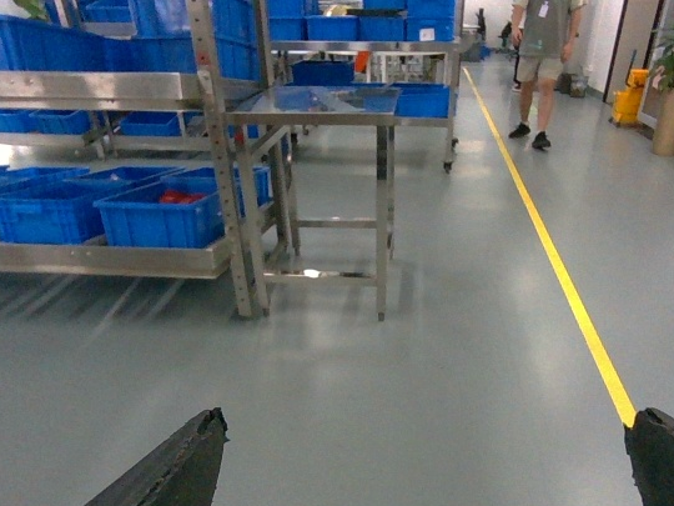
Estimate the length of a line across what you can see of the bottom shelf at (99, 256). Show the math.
True size ≈ 11.9 cm
Edge pixels: (99, 240), (99, 274)
Apparent size = 274 - 240 = 34 px
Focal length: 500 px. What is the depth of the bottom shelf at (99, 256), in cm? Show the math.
Distance = focal length * true size / apparent size = 500 * 11.9 / 34 = 175.0 cm
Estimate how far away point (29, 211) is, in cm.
173.9
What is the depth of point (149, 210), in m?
1.667
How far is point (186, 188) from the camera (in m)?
2.095
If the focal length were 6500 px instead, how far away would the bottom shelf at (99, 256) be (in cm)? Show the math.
Distance = focal length * true size / apparent size = 6500 * 11.9 / 34 = 2275.0 cm
